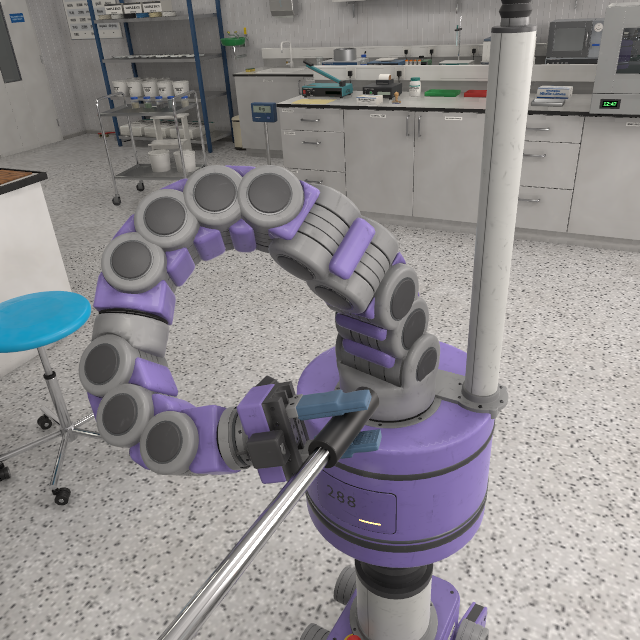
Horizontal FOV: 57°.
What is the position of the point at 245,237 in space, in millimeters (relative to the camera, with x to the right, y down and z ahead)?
(-96, -106, 762)

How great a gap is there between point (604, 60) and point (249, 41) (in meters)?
4.65

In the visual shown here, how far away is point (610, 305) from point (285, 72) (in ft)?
14.38

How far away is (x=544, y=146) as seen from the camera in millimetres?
3874

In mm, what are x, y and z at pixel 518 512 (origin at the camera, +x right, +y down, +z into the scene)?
(700, 679, 2092)

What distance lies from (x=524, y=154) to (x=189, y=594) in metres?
3.33

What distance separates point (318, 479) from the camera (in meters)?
0.99

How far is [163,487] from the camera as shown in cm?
229.5

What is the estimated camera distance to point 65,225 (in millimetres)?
5099

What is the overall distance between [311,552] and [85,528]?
0.83m

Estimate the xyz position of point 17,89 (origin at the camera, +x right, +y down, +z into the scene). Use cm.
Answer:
(-385.8, -294.0, 756.5)

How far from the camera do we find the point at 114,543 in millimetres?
2070

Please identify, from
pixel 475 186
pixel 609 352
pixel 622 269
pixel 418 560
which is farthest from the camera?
pixel 475 186

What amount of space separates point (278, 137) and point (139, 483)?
502.7 cm

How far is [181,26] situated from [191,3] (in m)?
0.87

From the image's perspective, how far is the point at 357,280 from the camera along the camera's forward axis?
2.517 ft

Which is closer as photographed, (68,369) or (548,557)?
(548,557)

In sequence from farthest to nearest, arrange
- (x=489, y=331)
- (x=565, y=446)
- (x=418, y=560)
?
(x=565, y=446), (x=418, y=560), (x=489, y=331)

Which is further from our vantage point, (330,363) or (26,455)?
(26,455)

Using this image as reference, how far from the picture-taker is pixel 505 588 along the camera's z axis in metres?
1.83

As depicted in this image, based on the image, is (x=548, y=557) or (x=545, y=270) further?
(x=545, y=270)

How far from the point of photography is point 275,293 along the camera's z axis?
3722 millimetres

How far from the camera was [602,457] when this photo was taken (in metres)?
2.31
